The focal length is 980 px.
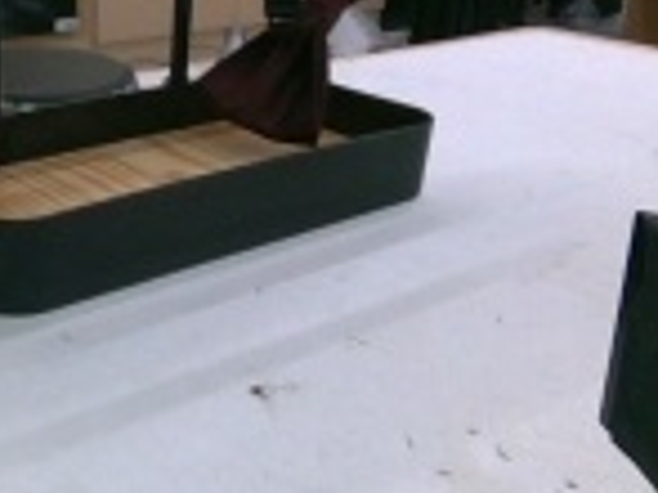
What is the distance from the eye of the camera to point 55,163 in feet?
1.203

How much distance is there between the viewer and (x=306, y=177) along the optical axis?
1.119 feet

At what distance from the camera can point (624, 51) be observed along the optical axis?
2.215ft

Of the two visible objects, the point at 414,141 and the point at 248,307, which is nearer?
the point at 248,307

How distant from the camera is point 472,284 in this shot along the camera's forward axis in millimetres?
325

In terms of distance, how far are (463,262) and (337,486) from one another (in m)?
0.136

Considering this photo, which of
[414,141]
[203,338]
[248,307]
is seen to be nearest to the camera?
[203,338]

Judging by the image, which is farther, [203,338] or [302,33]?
[302,33]

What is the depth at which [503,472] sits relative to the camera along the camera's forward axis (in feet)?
0.769

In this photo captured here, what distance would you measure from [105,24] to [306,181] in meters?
2.850

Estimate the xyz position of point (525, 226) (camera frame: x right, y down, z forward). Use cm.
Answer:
(6.9, -0.8, 37.6)

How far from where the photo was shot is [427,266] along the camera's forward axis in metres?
0.334

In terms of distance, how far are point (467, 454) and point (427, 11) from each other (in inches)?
55.11

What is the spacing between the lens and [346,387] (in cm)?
26.0

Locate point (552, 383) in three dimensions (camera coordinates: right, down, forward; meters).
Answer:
(0.057, 0.036, 0.274)

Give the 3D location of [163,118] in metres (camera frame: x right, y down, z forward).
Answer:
(-0.071, -0.054, 0.407)

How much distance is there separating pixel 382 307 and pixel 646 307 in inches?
8.10

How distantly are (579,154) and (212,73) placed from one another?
0.168 metres

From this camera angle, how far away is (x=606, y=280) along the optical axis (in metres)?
0.338

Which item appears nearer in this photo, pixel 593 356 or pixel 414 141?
pixel 593 356

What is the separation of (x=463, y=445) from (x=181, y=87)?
22.4 centimetres

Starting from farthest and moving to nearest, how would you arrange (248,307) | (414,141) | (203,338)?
(414,141)
(248,307)
(203,338)

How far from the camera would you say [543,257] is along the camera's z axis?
13.84 inches
